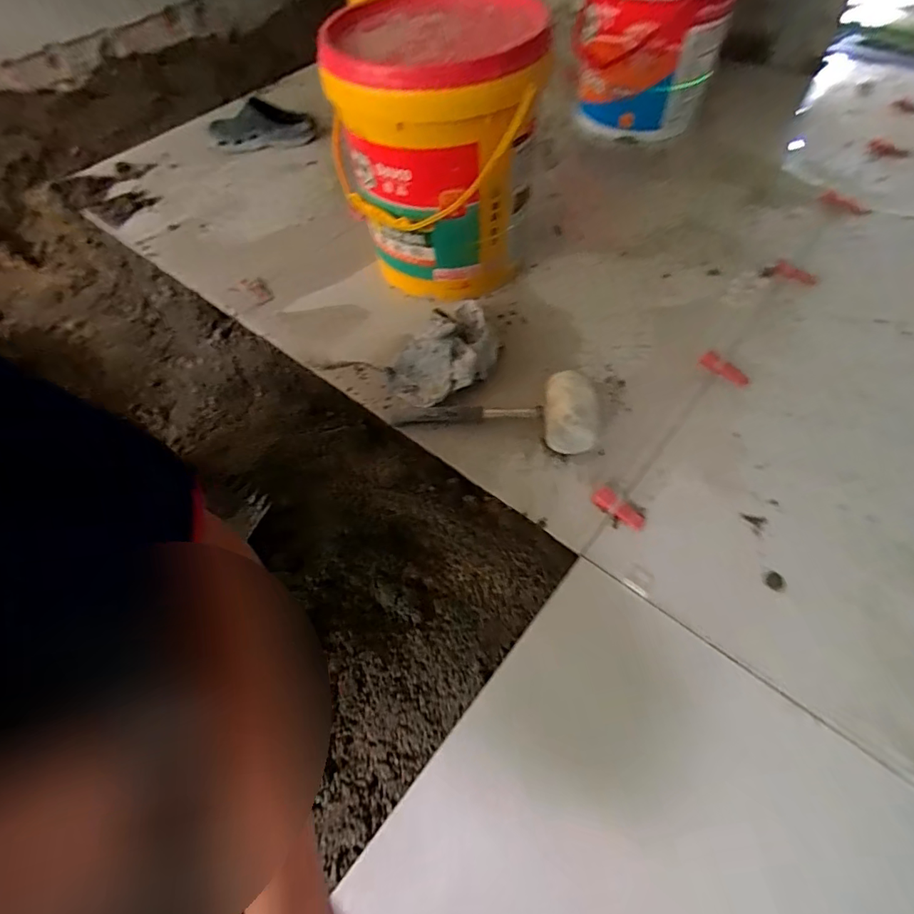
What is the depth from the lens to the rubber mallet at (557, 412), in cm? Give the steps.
Edges: (395, 426), (584, 375)
True size parallel to the image plane ≈ 28.1 cm
Size in the image = √((584 - 395)² + (426 - 375)²) = 196 px
Focal length ≈ 490 px
Depth = focal length × true size / size in the image = 490 × 28.1 / 196 = 70.2 cm
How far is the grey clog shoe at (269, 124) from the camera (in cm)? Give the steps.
Edges: (207, 130), (313, 117)
True size parallel to the image plane ≈ 25.8 cm
Size in the image = √((313 - 207)² + (130 - 117)²) = 107 px
Depth = focal length × true size / size in the image = 490 × 25.8 / 107 = 118.1 cm
